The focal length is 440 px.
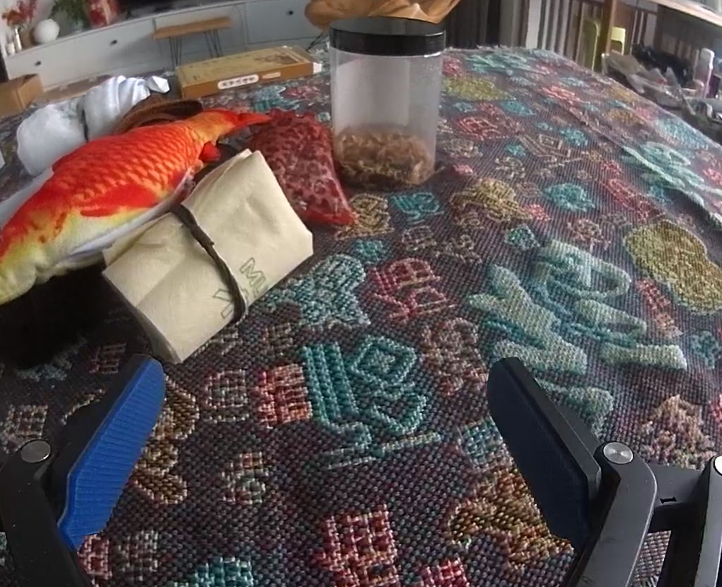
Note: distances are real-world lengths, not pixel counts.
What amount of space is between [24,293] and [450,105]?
1.479ft

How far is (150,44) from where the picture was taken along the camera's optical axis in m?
2.237

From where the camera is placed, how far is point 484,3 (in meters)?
2.140

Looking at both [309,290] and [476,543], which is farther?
[309,290]

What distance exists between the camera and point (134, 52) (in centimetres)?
223.5

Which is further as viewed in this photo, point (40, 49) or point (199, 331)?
point (40, 49)

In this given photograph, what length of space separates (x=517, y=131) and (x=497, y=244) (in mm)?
203

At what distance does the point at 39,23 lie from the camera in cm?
192.4

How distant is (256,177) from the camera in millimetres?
218

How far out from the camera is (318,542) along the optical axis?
14.7cm

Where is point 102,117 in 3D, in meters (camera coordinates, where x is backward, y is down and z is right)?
(-0.337, -0.162, -0.244)

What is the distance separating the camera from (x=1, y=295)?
16.3cm

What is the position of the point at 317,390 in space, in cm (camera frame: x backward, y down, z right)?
(-20.0, 4.5, -2.0)

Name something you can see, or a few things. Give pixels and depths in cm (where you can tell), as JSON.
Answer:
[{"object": "flat yellow box", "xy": [247, 69], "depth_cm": 51.4}, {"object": "black lid", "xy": [387, 38], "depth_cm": 24.5}, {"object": "orange plush fish", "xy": [116, 189], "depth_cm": 19.5}, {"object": "red patterned pouch", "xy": [303, 168], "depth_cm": 27.4}, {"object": "band", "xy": [210, 249]}]

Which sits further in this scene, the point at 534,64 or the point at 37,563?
the point at 534,64

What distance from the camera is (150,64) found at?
7.608ft

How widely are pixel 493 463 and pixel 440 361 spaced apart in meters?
0.059

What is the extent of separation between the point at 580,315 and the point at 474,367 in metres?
0.078
